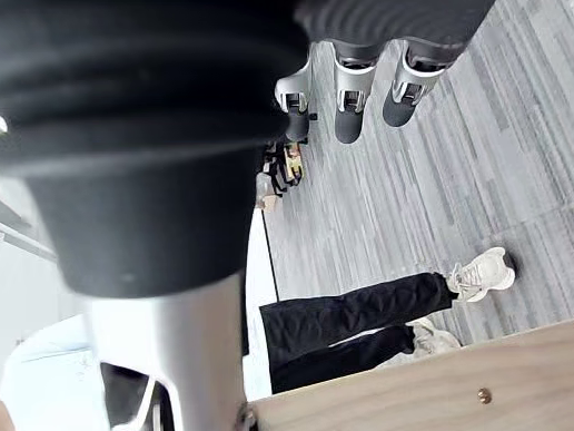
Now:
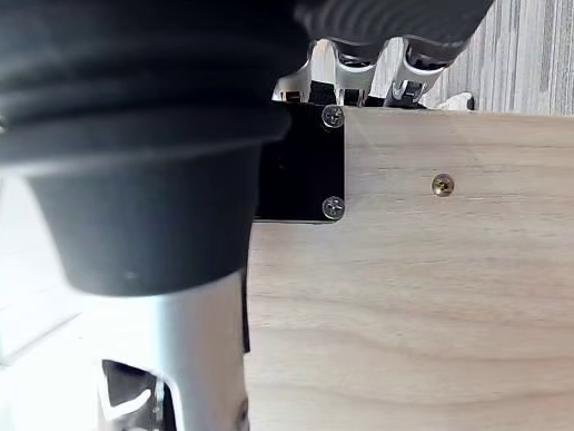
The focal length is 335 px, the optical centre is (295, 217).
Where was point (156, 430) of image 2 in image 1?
moved
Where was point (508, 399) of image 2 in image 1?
out of view
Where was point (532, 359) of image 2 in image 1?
out of view
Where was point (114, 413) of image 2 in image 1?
on the gripper
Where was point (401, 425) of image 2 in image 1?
out of view
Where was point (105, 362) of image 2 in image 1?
on the gripper
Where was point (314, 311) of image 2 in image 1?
out of view
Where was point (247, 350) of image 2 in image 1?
on the gripper
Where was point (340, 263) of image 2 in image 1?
out of view
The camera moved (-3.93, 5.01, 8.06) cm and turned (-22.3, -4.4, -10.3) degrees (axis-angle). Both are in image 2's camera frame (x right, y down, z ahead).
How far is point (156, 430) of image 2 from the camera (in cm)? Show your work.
Same point in image 1: it moved, so can't triangulate
Depth by eye: about 6.5 cm
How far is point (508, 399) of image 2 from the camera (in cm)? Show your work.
Same point in image 1: out of view, so can't triangulate
Depth by eye: about 14.3 cm
